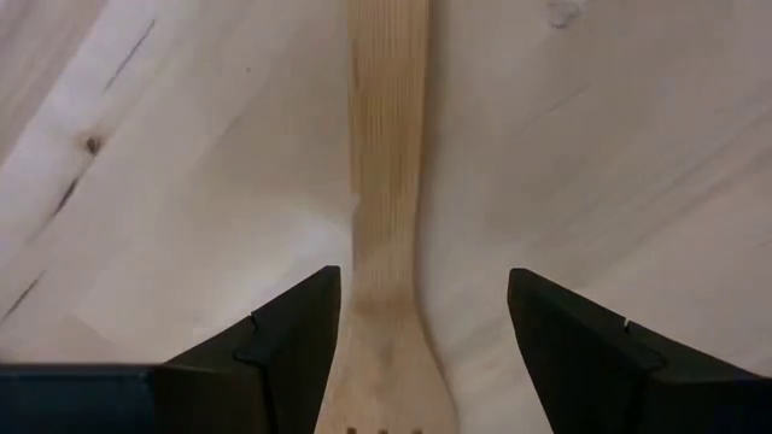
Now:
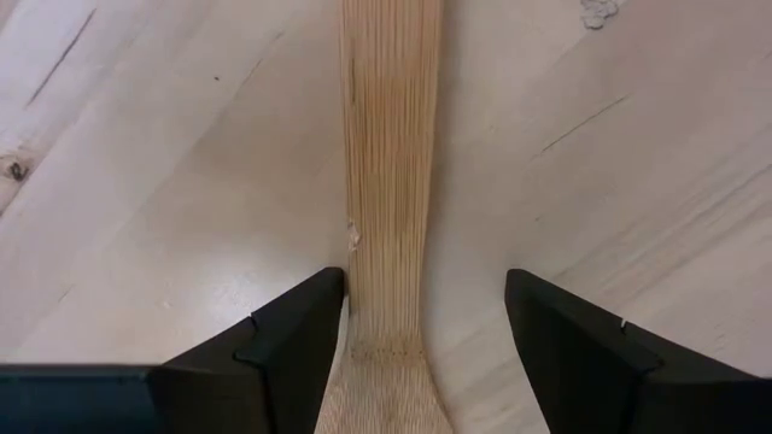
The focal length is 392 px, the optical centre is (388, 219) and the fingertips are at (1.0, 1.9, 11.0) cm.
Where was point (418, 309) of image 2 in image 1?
[413, 269]
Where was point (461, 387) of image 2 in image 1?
[454, 339]
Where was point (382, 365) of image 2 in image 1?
[381, 316]
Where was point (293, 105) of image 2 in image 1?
[306, 89]
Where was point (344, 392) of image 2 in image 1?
[348, 338]
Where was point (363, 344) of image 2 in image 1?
[364, 296]
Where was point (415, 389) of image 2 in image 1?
[410, 342]
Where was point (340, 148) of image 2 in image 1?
[341, 124]
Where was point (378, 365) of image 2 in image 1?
[376, 316]
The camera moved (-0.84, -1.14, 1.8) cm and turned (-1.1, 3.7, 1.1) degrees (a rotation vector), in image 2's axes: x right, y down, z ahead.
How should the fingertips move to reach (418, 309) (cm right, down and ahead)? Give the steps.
Match in image 1: (413, 269)
Lens distortion: small
Corrected for the turn = (413, 269) rotated by (1.1, -3.7, -1.1) degrees = (389, 261)
Shift in y = 261 − 309 = -48 px
Pixels from centre = 261 − 219 = 42 px
Depth = (focal length × move down − pixels from centre × move ahead) ÷ shift = (392 × (-1.14) − 42 × 1.8) ÷ (-48) = (-446.88 − 75.6) ÷ (-48) = -522.48 ÷ (-48) = 10.9 cm
Right of the camera = (x − centre x) × depth ÷ focal length = (418 − 388) × 10.9 ÷ 392 = 0.8 cm
Down from the camera = (y − centre y) × depth ÷ focal length = (309 − 219) × 10.9 ÷ 392 = 2.5 cm
Offset = (right, down, depth) − fingertips = (0.8, 2.5, 10.9) − (1.0, 1.9, 11.0) = (-0.2, 0.6, -0.1) cm
Would the fingertips close on that exact spot? yes
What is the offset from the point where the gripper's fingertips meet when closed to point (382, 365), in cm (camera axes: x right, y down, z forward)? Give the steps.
Match in image 1: (381, 316)
Lens distortion: small
Corrected for the turn = (381, 316) rotated by (1.1, -3.7, -1.1) degrees = (357, 309)
Shift in y = 309 − 365 = -56 px
Pixels from centre = 309 − 219 = 90 px
Depth = (focal length × move down − pixels from centre × move ahead) ÷ shift = (392 × (-1.14) − 90 × 1.8) ÷ (-56) = (-446.88 − 162) ÷ (-56) = -608.88 ÷ (-56) = 10.9 cm
Right of the camera = (x − centre x) × depth ÷ focal length = (382 − 388) × 10.9 ÷ 392 = -0.2 cm
Down from the camera = (y − centre y) × depth ÷ focal length = (365 − 219) × 10.9 ÷ 392 = 4.1 cm
Offset = (right, down, depth) − fingertips = (-0.2, 4.1, 10.9) − (1.0, 1.9, 11.0) = (-1.2, 2.2, -0.1) cm
Would the fingertips close on that exact spot? no
